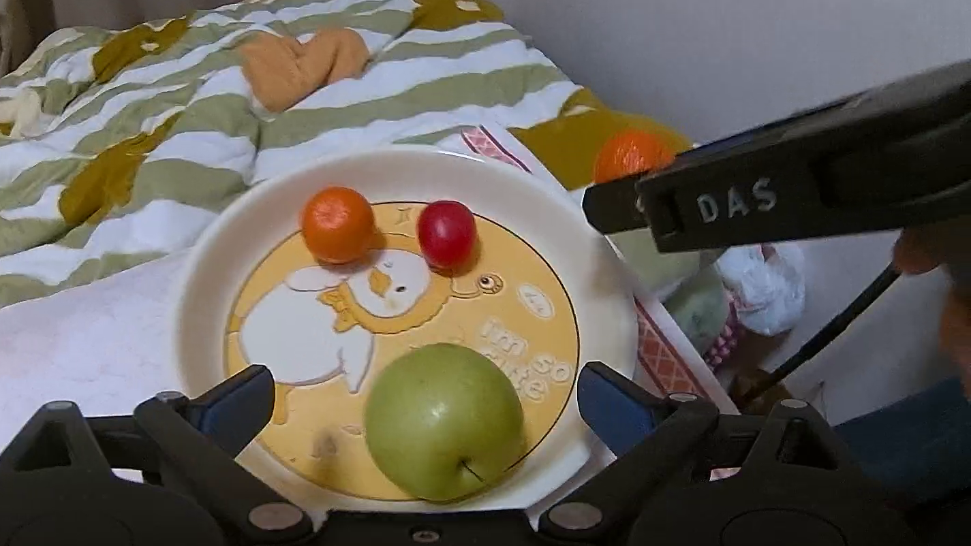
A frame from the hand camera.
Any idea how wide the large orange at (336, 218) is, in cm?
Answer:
3.5
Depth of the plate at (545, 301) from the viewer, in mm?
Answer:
239
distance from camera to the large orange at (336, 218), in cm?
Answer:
23.7
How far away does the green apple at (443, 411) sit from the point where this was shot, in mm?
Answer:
146
